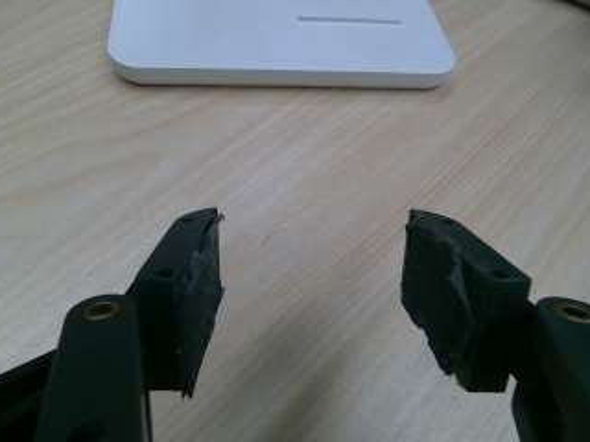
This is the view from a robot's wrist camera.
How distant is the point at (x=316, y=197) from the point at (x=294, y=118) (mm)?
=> Roughly 46 mm in a straight line.
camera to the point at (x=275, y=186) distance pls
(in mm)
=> 159 mm.
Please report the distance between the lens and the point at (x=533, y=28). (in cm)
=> It's about 26.0 cm away.
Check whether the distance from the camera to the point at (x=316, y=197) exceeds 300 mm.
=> no
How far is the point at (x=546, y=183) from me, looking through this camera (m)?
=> Close to 0.181 m.
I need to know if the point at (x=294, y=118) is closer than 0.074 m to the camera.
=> no
